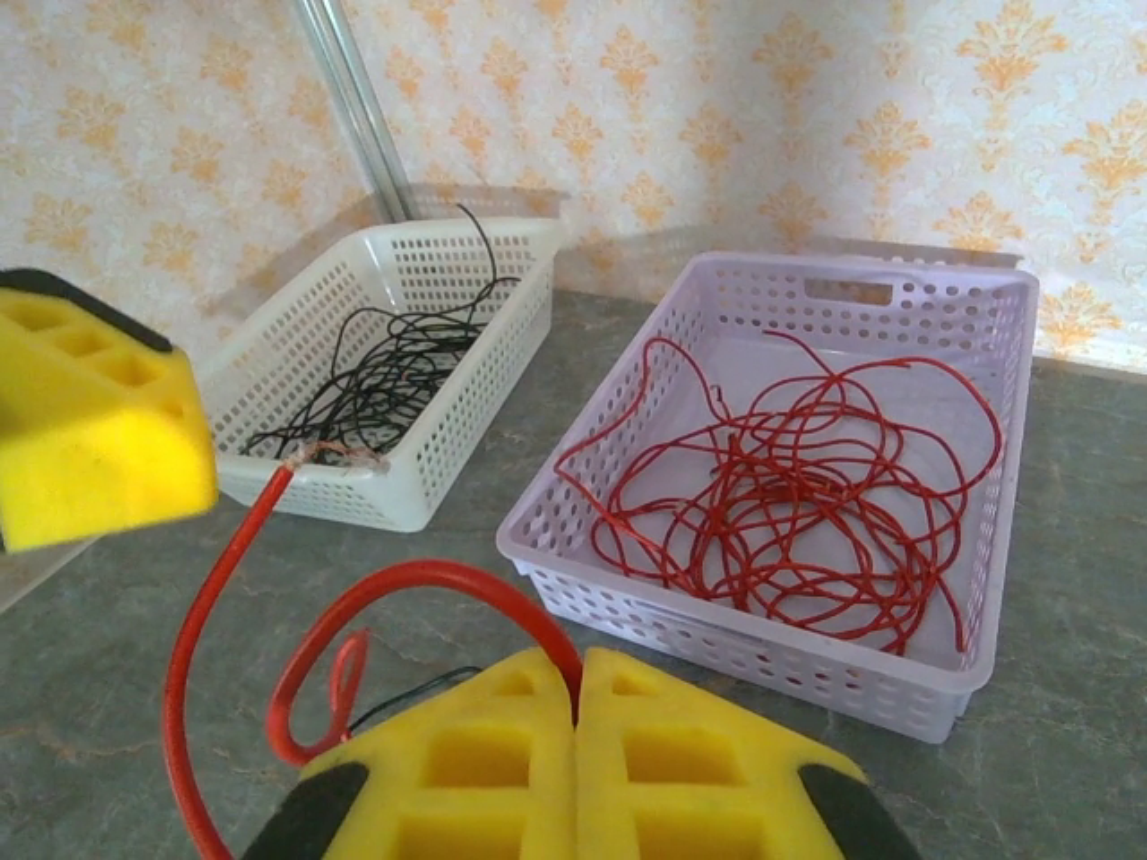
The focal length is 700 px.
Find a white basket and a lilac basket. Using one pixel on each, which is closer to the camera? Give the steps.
White basket: at (386, 493), depth: about 47.6 cm
Lilac basket: at (753, 654), depth: about 36.0 cm
Compare the depths: 36.0 < 47.6
Answer: lilac basket
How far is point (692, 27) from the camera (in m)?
0.54
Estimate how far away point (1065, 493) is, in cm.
44.1
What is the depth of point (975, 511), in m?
0.43
